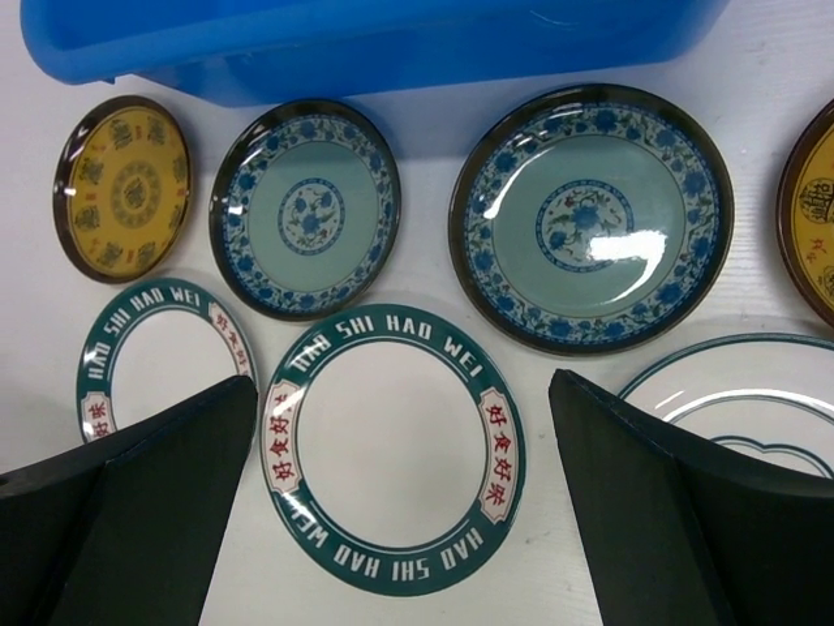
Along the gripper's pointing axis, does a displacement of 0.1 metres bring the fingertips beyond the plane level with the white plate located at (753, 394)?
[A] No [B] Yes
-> [B]
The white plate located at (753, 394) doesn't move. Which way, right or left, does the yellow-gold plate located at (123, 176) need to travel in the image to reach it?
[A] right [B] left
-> [A]
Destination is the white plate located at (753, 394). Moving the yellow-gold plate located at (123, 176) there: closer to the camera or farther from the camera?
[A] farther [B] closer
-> [B]
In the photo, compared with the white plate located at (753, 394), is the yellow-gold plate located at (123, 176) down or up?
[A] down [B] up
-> [B]
